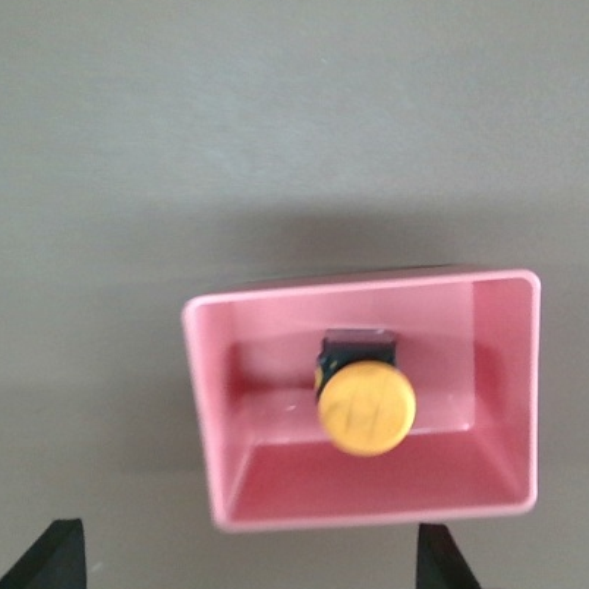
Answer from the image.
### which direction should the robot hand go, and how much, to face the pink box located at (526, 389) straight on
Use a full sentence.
You point straight at the pink box located at (526, 389) after moving 114 mm right and 25 mm up.

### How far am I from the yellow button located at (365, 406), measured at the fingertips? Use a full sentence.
The gap from the gripper tips to the yellow button located at (365, 406) is around 85 mm.

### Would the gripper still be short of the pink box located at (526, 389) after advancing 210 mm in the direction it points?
No.

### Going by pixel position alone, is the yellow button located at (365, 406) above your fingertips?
Yes.

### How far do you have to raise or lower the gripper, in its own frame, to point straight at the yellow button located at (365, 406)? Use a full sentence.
The up/down move of the end effector in its own frame that lines it up with the yellow button located at (365, 406) is 21 mm up.

